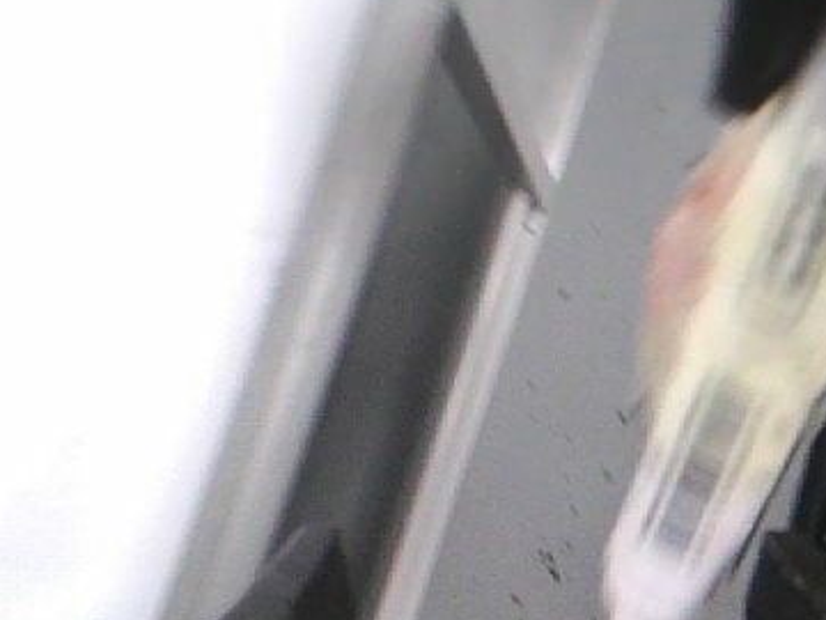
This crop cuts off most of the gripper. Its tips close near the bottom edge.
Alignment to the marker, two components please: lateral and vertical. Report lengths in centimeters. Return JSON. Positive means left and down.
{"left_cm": -2.2, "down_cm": -4.0}
